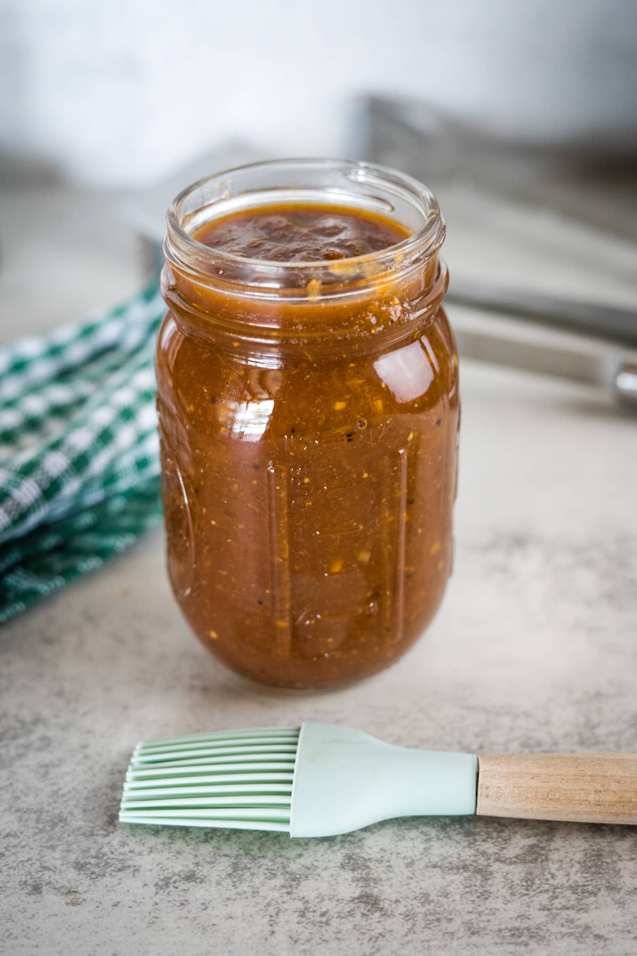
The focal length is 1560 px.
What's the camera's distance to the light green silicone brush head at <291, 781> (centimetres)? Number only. 38.7
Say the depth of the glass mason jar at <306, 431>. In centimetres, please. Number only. 38.1
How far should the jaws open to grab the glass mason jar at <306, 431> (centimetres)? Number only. 7.5
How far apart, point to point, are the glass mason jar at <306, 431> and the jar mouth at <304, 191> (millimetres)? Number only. 79
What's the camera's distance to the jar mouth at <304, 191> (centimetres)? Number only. 42.3
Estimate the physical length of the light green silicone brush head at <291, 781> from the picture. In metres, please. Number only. 0.087
